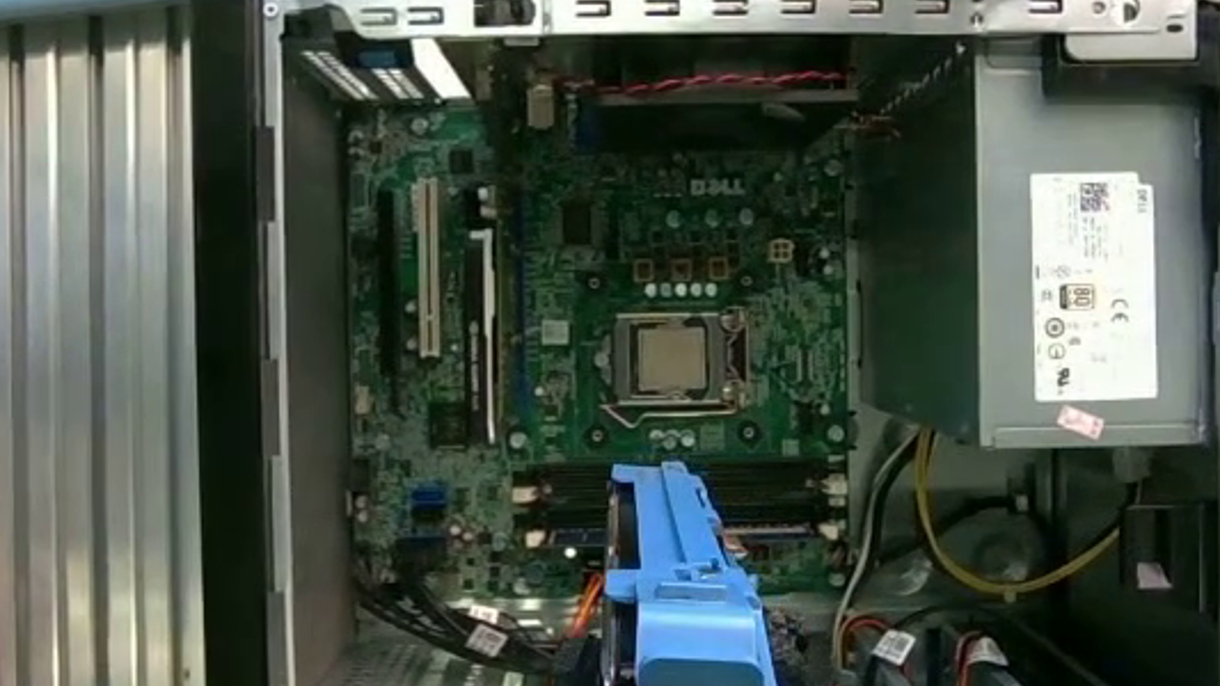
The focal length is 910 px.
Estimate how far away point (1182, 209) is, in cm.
30.7
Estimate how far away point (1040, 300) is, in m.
0.307
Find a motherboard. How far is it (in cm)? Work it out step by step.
Position in the image: (575, 307)
Opposite edges: (351, 350), (846, 343)
Size in the image = sqrt((846 - 351)^2 + (350 - 343)^2) = 495 px
Real size: about 24.3 cm
Depth = focal length * real size / size in the image = 910 * 24.3 / 495 = 44.7 cm
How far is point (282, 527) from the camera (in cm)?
29.2
